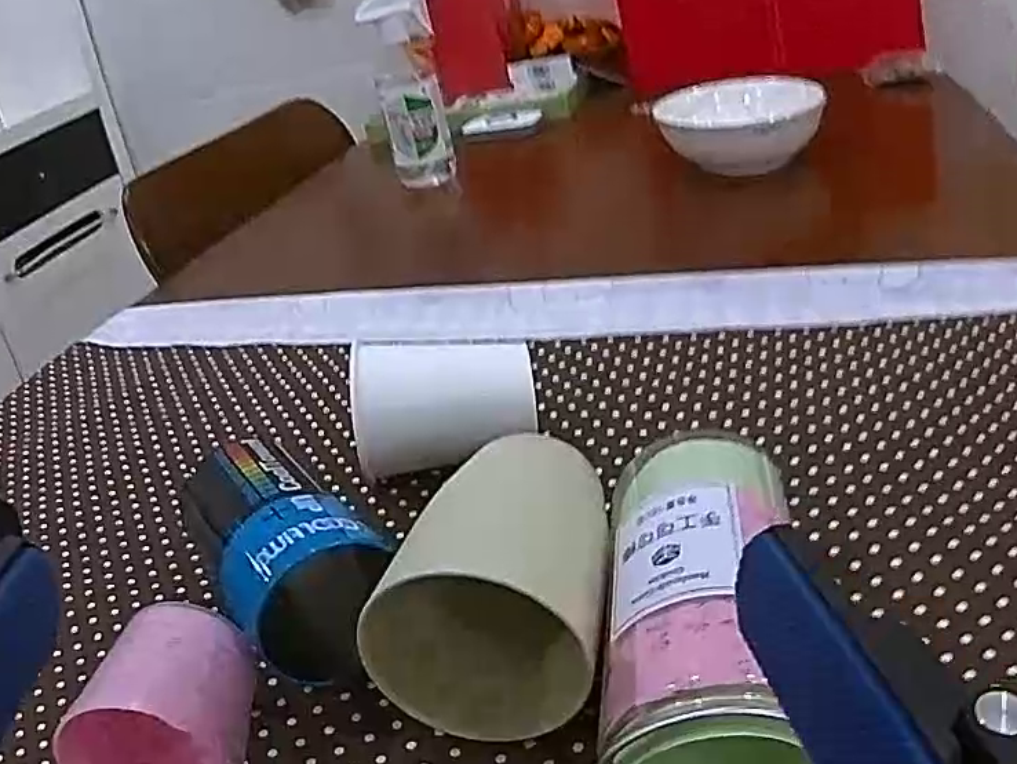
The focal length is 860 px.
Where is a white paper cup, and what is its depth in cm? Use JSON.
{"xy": [443, 404], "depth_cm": 40.8}
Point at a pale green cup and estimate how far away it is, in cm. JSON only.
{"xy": [491, 608], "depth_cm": 30.0}
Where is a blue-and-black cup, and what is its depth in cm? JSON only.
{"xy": [291, 553], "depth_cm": 29.6}
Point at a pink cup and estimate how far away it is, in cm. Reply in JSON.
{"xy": [160, 739], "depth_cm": 25.5}
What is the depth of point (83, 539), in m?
0.450
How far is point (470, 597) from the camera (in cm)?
30.0
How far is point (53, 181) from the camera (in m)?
1.541
